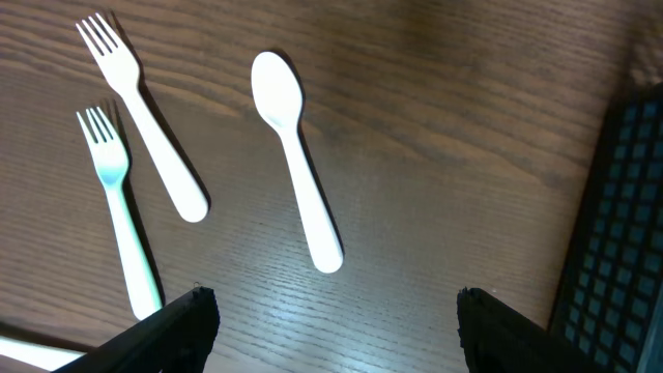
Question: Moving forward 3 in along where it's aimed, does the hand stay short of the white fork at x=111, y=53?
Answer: yes

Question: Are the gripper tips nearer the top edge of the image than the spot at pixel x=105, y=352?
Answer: yes

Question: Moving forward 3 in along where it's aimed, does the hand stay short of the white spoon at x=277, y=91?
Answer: yes

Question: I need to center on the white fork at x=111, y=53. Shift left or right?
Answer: left

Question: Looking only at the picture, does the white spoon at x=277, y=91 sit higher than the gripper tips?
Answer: yes

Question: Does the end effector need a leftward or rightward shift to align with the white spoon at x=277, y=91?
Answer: left

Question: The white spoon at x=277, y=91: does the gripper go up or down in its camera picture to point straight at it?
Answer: up

